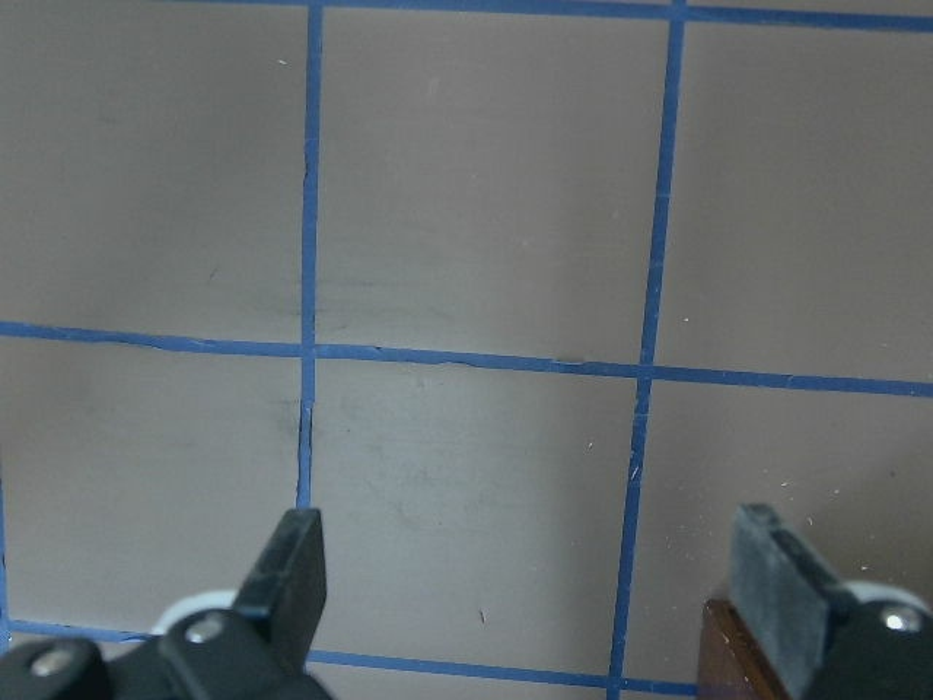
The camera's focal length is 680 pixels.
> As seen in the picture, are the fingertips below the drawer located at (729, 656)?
no
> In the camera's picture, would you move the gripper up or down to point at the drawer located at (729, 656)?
down
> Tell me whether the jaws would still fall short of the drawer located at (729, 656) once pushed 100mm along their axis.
yes
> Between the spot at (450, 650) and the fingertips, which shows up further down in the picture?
the spot at (450, 650)
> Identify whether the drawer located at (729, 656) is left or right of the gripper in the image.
right
